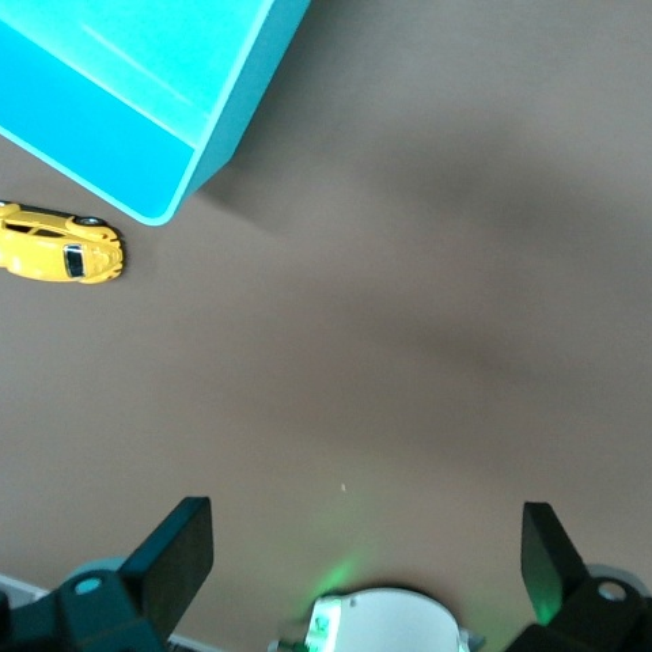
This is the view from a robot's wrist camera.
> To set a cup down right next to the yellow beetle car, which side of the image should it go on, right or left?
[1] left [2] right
1
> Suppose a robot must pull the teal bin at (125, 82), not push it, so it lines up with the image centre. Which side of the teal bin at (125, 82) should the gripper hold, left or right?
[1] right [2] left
1
